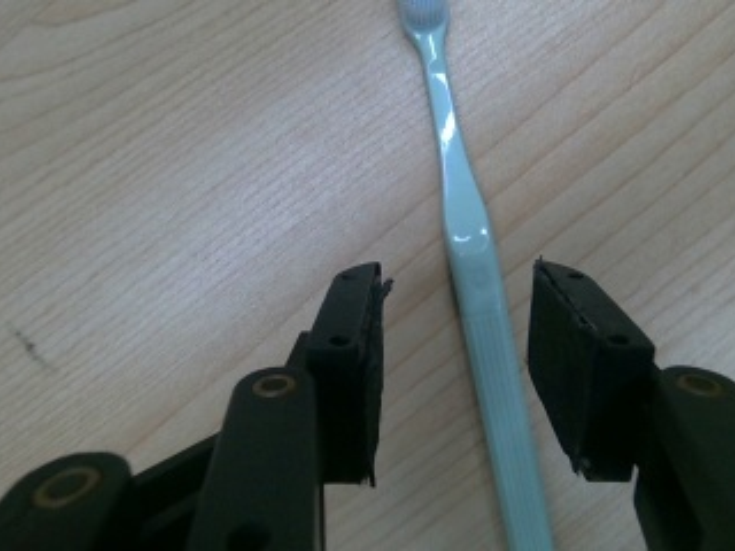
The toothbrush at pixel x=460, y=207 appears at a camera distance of 13 cm.
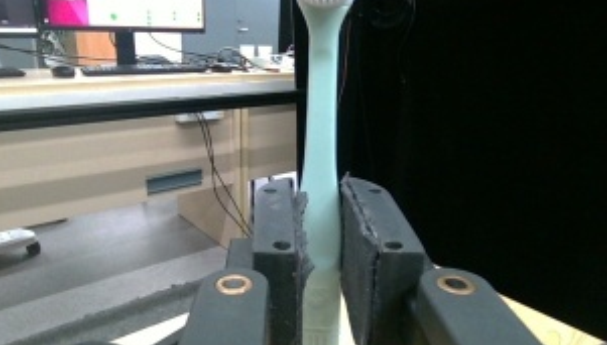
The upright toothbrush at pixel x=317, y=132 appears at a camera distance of 11 cm.
